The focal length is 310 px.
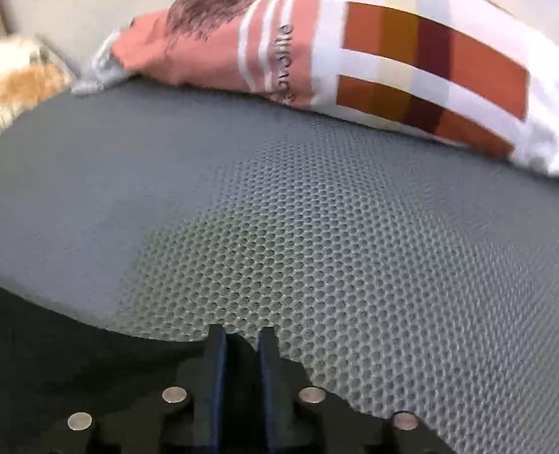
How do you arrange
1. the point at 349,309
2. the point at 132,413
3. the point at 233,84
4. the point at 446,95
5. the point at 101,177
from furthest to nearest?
the point at 233,84, the point at 101,177, the point at 446,95, the point at 349,309, the point at 132,413

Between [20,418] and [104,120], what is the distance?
1.144 feet

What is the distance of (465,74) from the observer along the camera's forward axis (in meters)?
0.19

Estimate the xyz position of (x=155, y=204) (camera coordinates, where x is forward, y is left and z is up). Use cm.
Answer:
(20.6, 8.8, 1.7)

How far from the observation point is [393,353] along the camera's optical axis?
131 mm

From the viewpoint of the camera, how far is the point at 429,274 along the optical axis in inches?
6.35

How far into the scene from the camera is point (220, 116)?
294 millimetres

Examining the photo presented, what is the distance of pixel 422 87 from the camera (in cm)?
20.7

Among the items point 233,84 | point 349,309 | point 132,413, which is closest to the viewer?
point 132,413

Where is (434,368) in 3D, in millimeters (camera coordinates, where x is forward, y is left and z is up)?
(123, -77, -65)

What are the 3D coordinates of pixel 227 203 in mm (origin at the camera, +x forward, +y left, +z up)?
(204, 34, 16)

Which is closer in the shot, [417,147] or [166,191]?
[166,191]

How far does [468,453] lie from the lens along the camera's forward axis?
3.59 inches

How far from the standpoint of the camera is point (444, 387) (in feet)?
0.38

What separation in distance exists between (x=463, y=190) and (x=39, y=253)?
0.33m

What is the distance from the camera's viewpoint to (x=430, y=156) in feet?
0.79

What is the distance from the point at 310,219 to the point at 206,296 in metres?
0.08

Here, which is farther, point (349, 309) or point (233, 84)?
point (233, 84)

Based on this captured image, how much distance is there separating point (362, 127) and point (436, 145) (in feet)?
0.24

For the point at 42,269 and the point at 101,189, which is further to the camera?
the point at 101,189

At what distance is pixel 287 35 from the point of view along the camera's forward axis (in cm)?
23.1

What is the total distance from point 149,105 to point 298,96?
0.632 ft

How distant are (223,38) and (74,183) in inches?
7.87
